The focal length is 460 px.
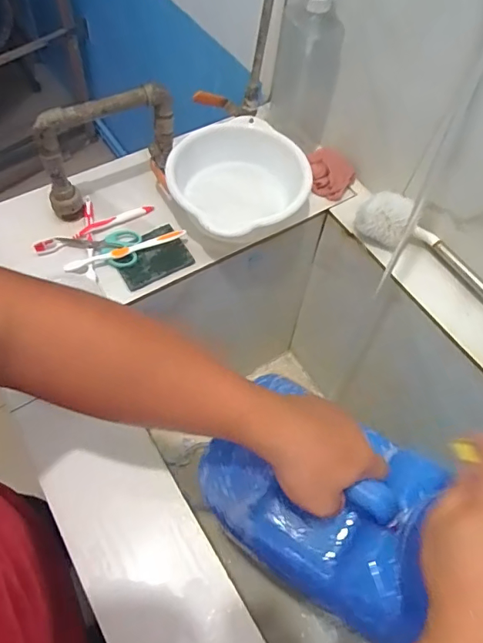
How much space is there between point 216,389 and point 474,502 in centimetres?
19.9

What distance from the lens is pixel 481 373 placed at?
24.49 inches

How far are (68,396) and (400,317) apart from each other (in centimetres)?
51.4

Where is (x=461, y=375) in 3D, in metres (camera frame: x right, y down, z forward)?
(0.284, 0.071, 0.636)

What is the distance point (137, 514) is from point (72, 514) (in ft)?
0.225

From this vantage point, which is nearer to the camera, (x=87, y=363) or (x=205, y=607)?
(x=87, y=363)

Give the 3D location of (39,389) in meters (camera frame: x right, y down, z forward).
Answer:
(-0.150, 0.050, 0.331)

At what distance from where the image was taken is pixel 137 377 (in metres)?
0.335

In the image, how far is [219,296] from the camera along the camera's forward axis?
2.521 ft

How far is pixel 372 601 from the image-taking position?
0.432 m

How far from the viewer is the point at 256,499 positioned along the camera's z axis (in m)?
0.459

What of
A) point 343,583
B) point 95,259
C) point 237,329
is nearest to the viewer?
point 343,583

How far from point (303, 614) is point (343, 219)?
662mm

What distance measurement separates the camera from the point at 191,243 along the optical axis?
68.0 centimetres

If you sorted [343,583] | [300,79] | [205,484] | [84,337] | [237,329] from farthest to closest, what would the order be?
1. [237,329]
2. [300,79]
3. [205,484]
4. [343,583]
5. [84,337]

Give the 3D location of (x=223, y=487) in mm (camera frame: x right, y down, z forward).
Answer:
(-22, 166, 467)

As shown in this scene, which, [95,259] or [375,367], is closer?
[95,259]

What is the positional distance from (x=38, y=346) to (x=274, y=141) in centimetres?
51.8

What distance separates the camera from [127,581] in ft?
1.547

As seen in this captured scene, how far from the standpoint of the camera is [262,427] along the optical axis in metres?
0.360

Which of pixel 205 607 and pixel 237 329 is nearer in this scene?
pixel 205 607

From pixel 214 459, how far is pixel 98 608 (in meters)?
0.183

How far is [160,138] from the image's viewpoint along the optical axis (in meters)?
0.666
